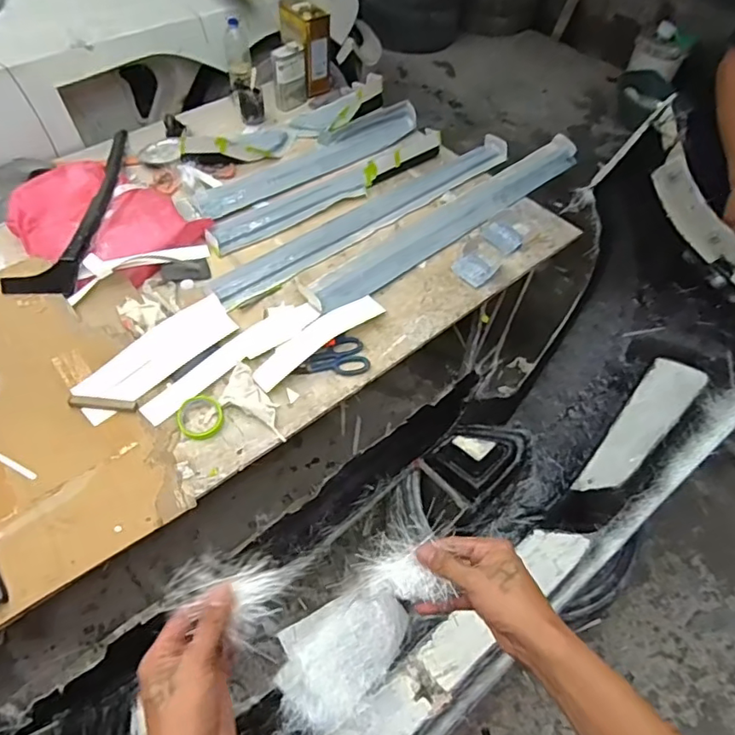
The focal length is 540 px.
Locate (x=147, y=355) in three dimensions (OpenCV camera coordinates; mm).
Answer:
(-467, -24, 1150)

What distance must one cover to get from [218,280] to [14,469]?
0.589m

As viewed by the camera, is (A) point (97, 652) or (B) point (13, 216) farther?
(B) point (13, 216)

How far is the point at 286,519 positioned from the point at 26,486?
1.691 ft

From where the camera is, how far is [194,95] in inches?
77.17

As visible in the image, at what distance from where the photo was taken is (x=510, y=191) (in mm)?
1543

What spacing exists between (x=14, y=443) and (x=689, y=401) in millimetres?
1344

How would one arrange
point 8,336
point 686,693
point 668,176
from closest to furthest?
point 668,176 < point 8,336 < point 686,693

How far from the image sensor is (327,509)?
1276 millimetres

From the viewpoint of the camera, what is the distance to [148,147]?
5.349 ft

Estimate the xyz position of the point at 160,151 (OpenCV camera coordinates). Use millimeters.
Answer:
(-625, -653, 1634)

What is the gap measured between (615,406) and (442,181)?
800 mm

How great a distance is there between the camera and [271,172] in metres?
1.572

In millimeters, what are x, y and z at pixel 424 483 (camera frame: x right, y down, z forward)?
(151, 308, 1439)

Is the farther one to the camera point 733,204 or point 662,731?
point 733,204

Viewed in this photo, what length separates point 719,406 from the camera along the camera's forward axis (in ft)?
3.710

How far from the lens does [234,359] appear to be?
117.5 cm

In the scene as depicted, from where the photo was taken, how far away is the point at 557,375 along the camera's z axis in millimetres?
1306

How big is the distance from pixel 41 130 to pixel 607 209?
5.080 ft

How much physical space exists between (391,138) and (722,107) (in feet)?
2.804

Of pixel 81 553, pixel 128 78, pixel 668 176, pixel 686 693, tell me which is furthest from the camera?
pixel 128 78

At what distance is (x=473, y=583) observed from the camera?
478 mm

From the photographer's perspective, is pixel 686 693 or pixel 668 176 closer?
pixel 668 176
